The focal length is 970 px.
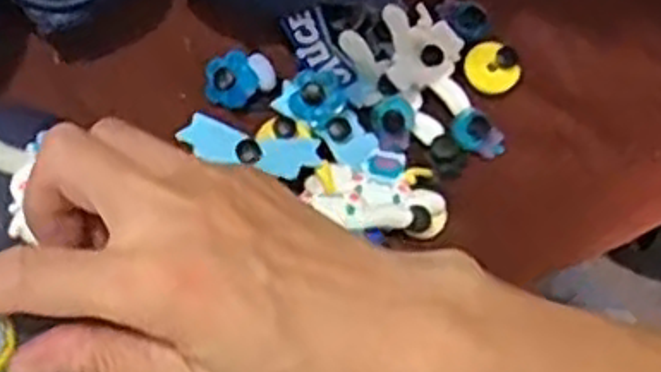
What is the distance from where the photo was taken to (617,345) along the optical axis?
0.317m

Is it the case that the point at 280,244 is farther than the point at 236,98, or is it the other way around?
the point at 236,98

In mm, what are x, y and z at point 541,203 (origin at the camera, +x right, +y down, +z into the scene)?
(97, 8, 464)

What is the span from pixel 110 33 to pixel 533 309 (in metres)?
0.233

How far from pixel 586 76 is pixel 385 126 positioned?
3.89 inches

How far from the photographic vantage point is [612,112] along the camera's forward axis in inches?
18.04

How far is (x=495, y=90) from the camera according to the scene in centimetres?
44.9

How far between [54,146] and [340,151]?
0.168 m

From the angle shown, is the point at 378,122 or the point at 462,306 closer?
the point at 462,306

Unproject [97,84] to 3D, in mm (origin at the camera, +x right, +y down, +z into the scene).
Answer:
(-107, -47, 439)

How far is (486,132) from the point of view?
44.1 cm

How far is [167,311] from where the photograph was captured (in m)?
0.277

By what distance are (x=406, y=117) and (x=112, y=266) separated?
19.4cm

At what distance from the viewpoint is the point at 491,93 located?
17.71 inches

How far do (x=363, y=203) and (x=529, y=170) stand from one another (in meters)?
0.090

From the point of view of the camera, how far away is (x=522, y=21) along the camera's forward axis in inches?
18.18

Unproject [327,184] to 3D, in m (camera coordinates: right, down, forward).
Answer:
(-0.002, -0.001, 0.419)

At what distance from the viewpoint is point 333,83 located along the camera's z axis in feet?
1.422

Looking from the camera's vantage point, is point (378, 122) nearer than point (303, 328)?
No

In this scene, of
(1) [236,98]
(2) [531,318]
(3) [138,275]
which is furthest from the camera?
(1) [236,98]

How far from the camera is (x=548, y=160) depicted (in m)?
0.459

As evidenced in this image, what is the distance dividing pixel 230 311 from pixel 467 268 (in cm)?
7.8

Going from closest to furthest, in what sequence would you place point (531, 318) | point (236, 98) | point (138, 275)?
1. point (138, 275)
2. point (531, 318)
3. point (236, 98)
